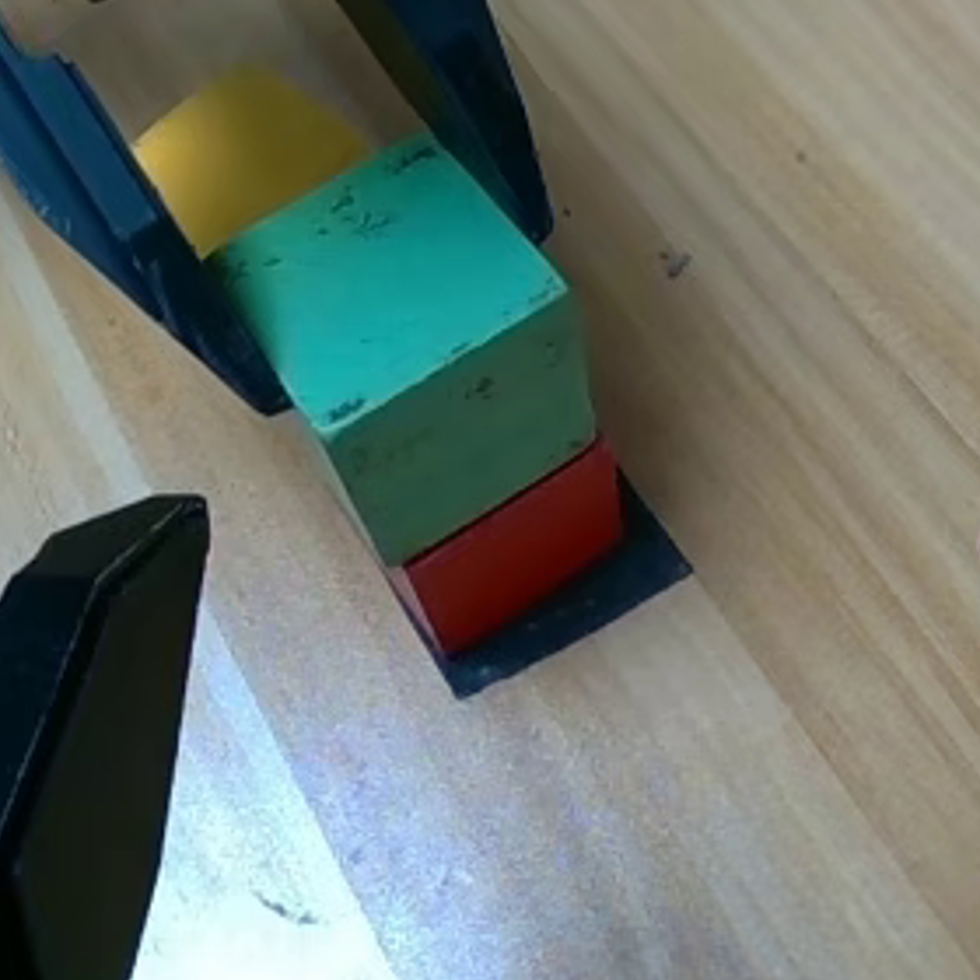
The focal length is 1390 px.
If the red block seen at 505,561 and the yellow block seen at 239,148 exchange spots in this image, where does the red block seen at 505,561 sit relative to the yellow block seen at 239,148, right or left?
=> left
If a spotlight sweeping sideways lit the green block seen at 418,334 first and then the yellow block seen at 239,148, which way was it moving, left or right?
=> left
